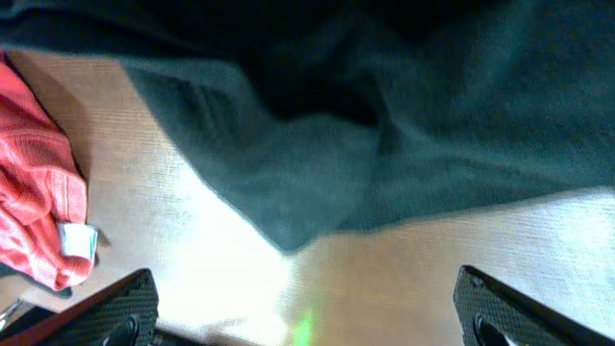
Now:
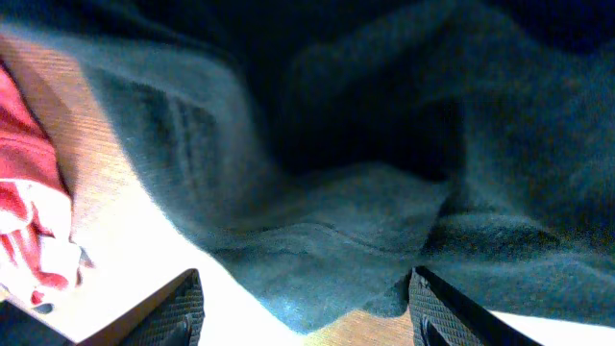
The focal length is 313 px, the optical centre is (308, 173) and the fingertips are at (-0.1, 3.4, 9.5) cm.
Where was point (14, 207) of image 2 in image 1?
[34, 198]
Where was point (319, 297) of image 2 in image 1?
[303, 220]
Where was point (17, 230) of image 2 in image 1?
[38, 219]
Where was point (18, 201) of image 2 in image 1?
[37, 192]
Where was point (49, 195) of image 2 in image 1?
[67, 182]
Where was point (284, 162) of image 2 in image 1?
[276, 112]
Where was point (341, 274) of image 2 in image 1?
[316, 200]
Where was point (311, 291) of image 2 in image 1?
[297, 216]
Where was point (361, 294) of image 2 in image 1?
[332, 216]
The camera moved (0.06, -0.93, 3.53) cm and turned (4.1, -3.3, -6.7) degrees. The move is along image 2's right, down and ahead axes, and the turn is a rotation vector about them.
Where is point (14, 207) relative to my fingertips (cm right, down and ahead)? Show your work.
Match in image 1: (34, 198)
Lens distortion: small
With the camera's turn undone = (34, 198) rotated by (-4.1, 3.3, 6.7) degrees = (61, 189)
Parallax in x = 61 - 14 = 47 px
Pixels from centre = 61 - 308 = -247 px
Depth = (focal length · move right - pixels from centre · move ahead) / parallax = (313 · 0.06 - (-247) · 3.53) / 47 = (18.78 - (-871.91)) / 47 = 890.69 / 47 = 19.0 cm
Right of the camera ≈ -18.1 cm
Down from the camera ≈ 2.1 cm
From the fingertips = (right, down, depth) - fingertips = (-18.1, 2.1, 19.0) - (-0.1, 3.4, 9.5) = (-18.0, -1.3, 9.5) cm
Between the fingers? no
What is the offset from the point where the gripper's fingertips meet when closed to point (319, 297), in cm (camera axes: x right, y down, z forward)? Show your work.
Match in image 1: (303, 220)
Lens distortion: small
With the camera's turn undone = (303, 220) rotated by (-4.1, 3.3, 6.7) degrees = (314, 243)
Parallax in y = 243 - 297 = -54 px
Pixels from centre = 243 - 173 = 70 px
Depth = (focal length · move down - pixels from centre · move ahead) / parallax = (313 · (-0.93) - 70 · 3.53) / (-54) = (-291.09 - 247.1) / (-54) = -538.19 / (-54) = 10.0 cm
Right of the camera = (x - centre x) · depth / focal length = (319 - 308) · 10.0 / 313 = 0.4 cm
Down from the camera = (y - centre y) · depth / focal length = (297 - 173) · 10.0 / 313 = 4.0 cm
From the fingertips = (right, down, depth) - fingertips = (0.4, 4.0, 10.0) - (-0.1, 3.4, 9.5) = (0.5, 0.6, 0.5) cm
Between the fingers? yes
